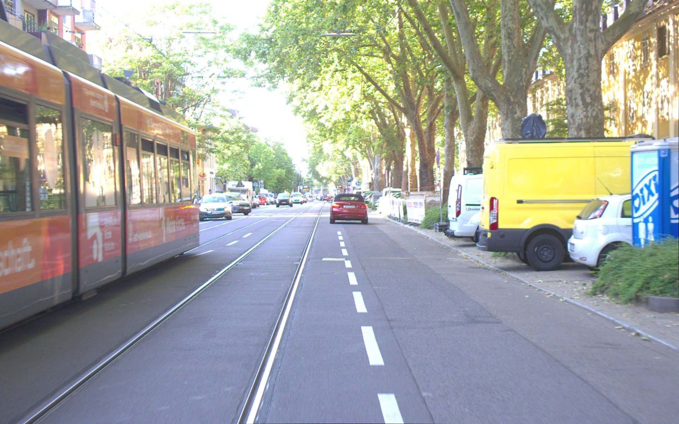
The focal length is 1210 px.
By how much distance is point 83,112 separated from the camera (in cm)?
1482

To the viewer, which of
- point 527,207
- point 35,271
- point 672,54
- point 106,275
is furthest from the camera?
point 672,54

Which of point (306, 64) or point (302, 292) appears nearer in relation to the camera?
point (302, 292)

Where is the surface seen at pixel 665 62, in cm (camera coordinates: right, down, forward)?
(1682, -740, 6204)

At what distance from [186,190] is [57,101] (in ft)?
35.4

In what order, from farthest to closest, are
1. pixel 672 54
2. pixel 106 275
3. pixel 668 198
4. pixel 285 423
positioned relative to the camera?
pixel 672 54
pixel 668 198
pixel 106 275
pixel 285 423

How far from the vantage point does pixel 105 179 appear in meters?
15.7

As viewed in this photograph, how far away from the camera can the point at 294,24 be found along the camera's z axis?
220ft

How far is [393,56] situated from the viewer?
7329 cm

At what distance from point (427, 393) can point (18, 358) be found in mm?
4303

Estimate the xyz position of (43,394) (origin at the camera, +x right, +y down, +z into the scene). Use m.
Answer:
(-2.28, 1.44, 9.43)

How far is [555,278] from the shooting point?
833 inches

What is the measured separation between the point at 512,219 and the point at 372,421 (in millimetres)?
15268

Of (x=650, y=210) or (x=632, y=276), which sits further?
(x=650, y=210)

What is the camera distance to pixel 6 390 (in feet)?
31.4

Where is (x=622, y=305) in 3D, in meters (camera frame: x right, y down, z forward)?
(3.76, 1.28, 15.96)

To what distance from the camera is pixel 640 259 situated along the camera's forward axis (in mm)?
16856

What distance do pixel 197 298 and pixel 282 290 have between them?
159 centimetres

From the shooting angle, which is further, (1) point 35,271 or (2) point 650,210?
(2) point 650,210

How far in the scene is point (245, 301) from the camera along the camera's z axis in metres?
16.9

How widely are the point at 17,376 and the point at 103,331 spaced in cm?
330

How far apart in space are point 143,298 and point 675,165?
8.29m

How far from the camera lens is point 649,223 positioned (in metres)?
19.3
